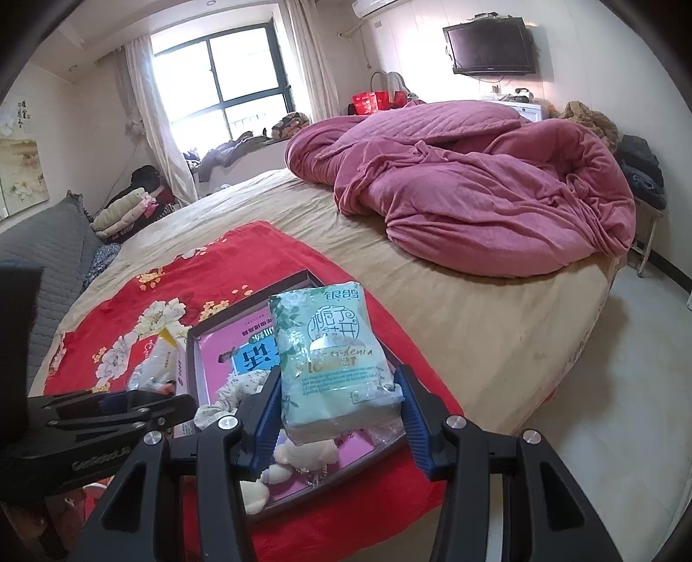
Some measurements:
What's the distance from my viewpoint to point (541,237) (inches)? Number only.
13
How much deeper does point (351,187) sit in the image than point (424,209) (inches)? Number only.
6
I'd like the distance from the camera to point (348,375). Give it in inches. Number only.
4
